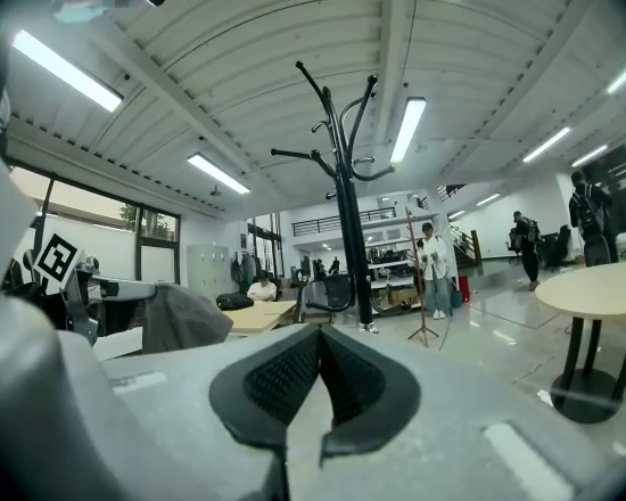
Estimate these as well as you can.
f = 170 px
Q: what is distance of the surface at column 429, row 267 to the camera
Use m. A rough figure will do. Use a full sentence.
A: The surface at column 429, row 267 sits 2.4 meters from the camera.
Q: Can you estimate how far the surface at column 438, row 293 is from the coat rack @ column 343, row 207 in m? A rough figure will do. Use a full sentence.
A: The distance separating the coat rack @ column 343, row 207 and the surface at column 438, row 293 is roughly 2.8 meters.
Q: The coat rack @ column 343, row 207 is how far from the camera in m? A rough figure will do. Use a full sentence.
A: The camera's distance to the coat rack @ column 343, row 207 comes out to 0.4 meters.
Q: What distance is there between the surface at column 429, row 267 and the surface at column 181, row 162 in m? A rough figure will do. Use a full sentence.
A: The surface at column 429, row 267 and the surface at column 181, row 162 sit about 4.2 meters from each other.
